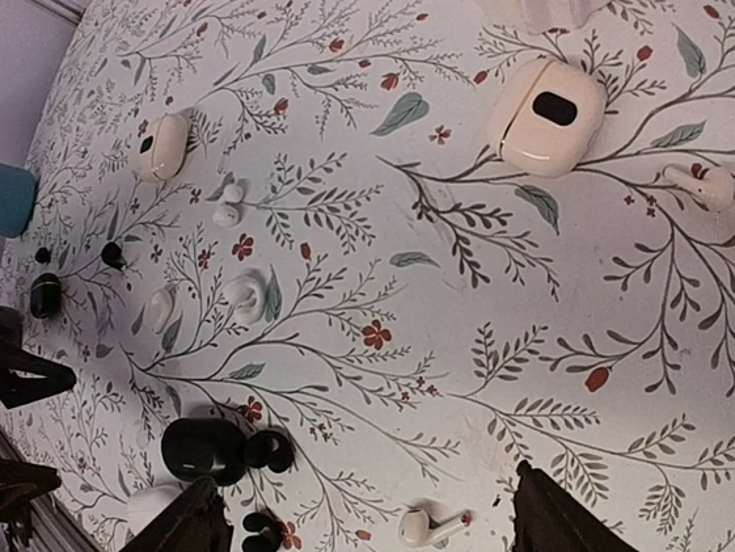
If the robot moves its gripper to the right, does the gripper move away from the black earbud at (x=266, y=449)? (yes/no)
Yes

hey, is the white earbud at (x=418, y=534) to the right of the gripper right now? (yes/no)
Yes

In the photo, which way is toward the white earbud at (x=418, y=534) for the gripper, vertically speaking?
Down

